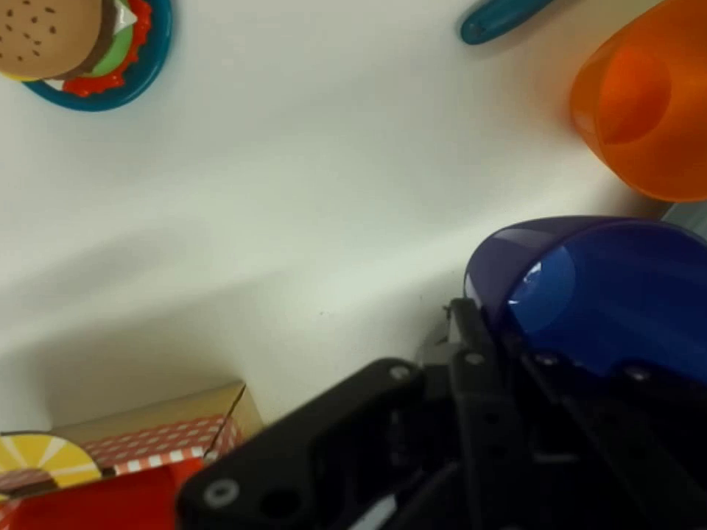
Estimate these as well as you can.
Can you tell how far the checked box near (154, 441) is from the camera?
Looks like 27.3 cm.
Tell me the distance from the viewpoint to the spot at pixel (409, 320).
That's 32.6 cm.
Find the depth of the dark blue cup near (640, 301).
Roughly 20.4 cm.
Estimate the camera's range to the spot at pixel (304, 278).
Depth: 32.3 cm.
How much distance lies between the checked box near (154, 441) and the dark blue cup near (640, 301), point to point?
Best guess: 23.3 cm.
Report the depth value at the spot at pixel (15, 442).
Around 23.6 cm.
